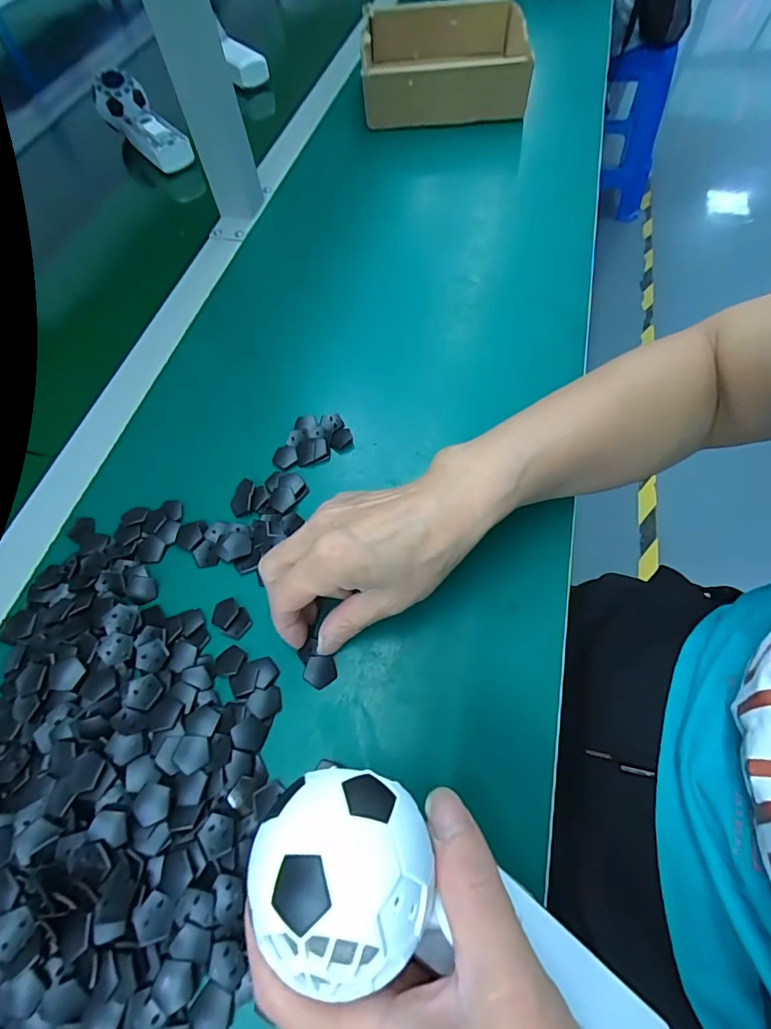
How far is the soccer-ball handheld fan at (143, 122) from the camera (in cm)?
56.1
